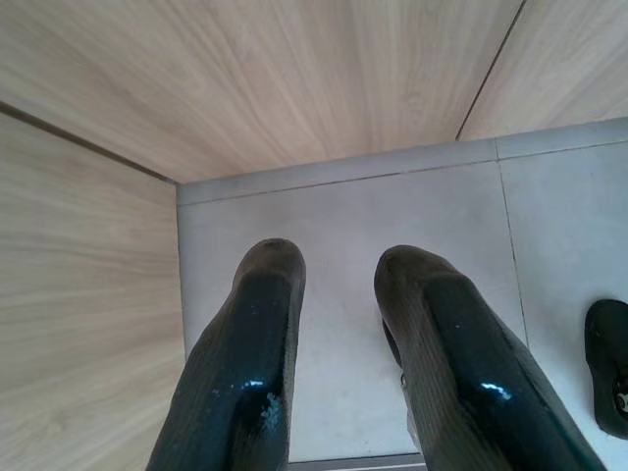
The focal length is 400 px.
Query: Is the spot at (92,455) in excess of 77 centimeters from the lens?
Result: no
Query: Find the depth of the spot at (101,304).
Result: ~49.9 centimeters
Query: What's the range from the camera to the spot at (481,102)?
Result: ~48.1 centimeters
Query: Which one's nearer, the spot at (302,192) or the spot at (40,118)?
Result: the spot at (40,118)
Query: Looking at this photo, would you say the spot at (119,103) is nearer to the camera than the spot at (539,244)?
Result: yes
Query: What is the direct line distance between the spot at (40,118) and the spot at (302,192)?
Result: ~39.3 centimeters
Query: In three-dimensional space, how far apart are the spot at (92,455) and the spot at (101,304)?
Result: ~17.5 centimeters
